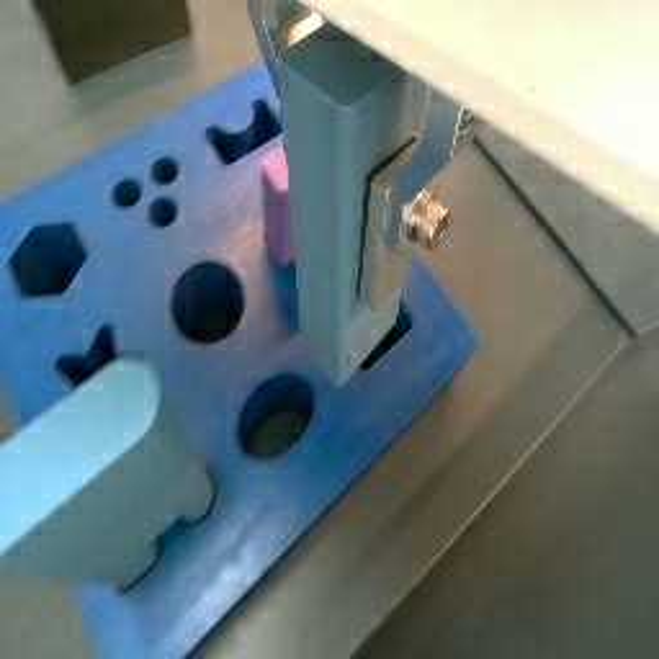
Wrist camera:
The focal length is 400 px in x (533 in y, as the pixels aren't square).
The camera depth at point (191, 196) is 26.0 cm.
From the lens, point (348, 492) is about 25.5 cm away.
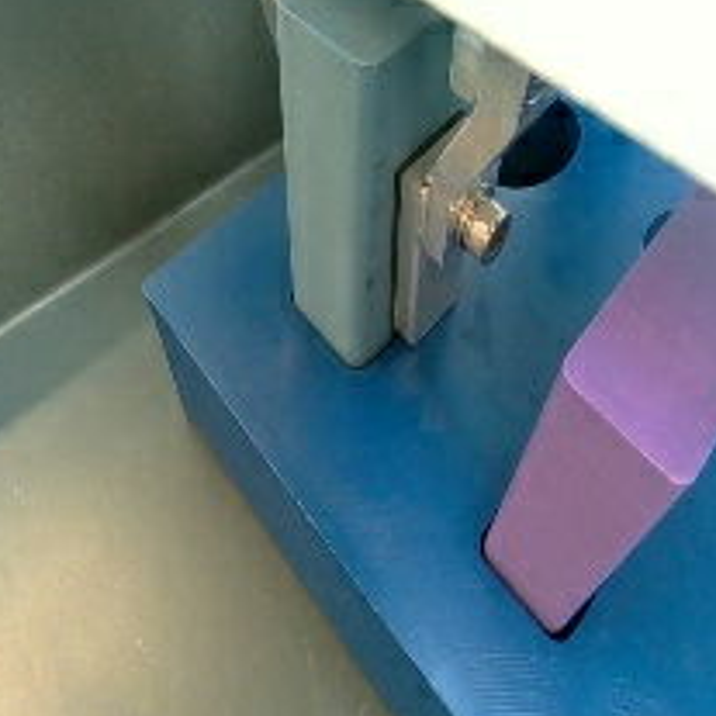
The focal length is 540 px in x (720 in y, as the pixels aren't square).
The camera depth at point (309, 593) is 15.6 cm.
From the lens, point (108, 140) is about 20.6 cm away.
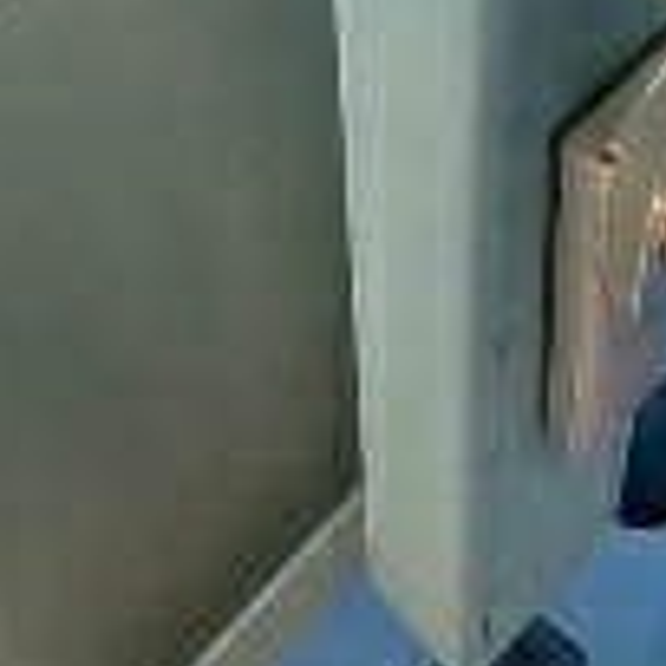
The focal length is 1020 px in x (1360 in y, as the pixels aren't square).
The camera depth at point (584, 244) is 11.4 cm.
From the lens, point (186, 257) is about 29.3 cm away.
